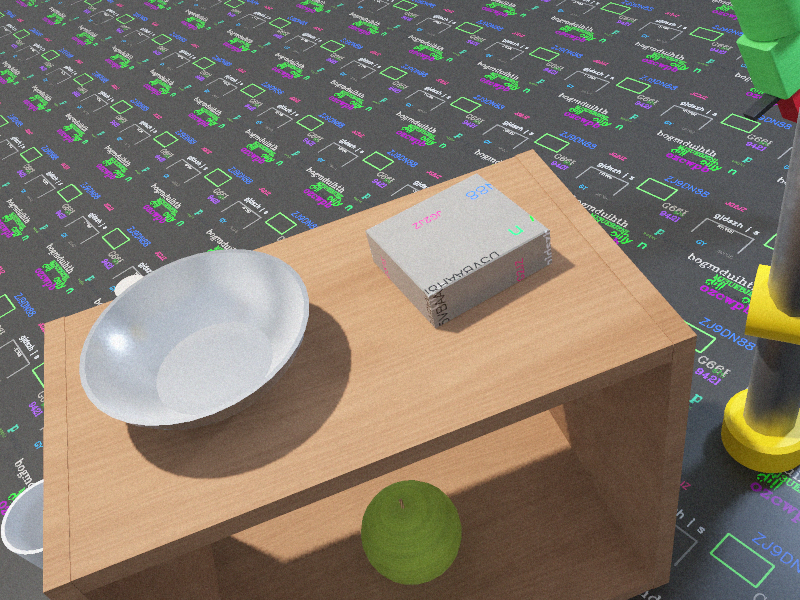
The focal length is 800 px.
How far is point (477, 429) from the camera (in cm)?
41.0
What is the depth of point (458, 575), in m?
0.635
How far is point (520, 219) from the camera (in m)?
0.468
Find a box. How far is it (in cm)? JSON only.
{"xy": [459, 248], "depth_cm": 46.0}
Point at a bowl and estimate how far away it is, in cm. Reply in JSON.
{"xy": [195, 340], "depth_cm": 48.0}
